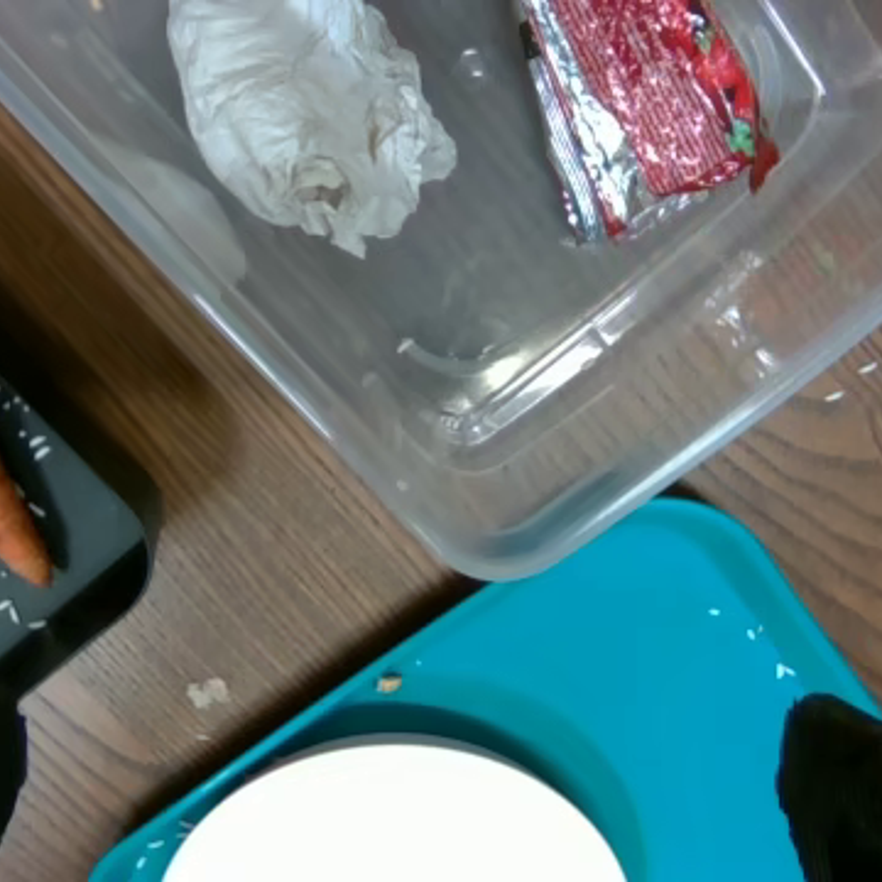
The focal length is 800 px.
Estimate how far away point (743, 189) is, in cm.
25.3
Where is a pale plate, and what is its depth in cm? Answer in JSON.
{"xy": [390, 829], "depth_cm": 30.4}
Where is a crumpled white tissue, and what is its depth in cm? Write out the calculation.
Position in the image: (307, 111)
Edge pixels: (204, 158), (415, 61)
Span in the image = sqrt((415 - 204)**2 + (158 - 61)**2) = 232 px
Real span ~ 6.4 cm
Distance = focal length * real span / span in the image = 800 * 6.4 / 232 = 22.1 cm
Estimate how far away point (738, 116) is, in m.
0.220
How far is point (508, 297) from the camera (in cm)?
26.2
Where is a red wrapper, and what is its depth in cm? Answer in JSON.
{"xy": [648, 101], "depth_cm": 21.8}
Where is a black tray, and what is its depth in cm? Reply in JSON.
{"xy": [86, 525], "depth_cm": 27.9}
